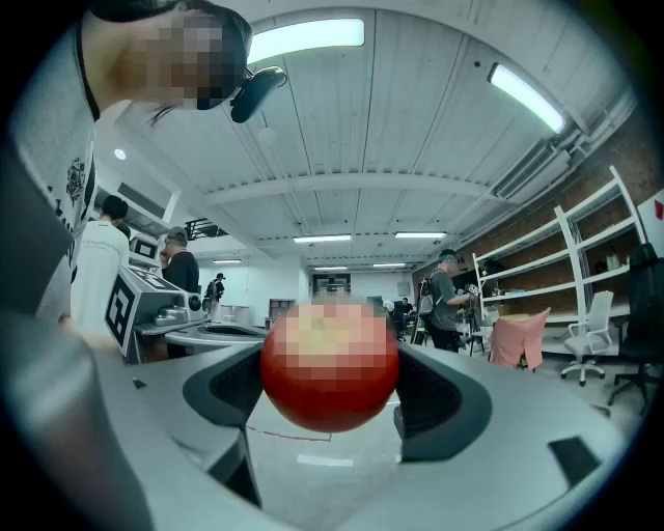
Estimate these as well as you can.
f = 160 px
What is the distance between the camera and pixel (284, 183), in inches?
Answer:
Around 80.5 in.
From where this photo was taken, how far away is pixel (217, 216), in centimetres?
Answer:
Somewhere near 258.7 cm.
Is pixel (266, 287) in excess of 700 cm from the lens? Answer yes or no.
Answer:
No.
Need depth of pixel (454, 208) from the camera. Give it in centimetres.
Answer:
That's 261.8 cm.
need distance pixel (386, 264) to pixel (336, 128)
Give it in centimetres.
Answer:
488.8 cm or so.
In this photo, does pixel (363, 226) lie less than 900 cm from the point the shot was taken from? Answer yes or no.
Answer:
Yes.
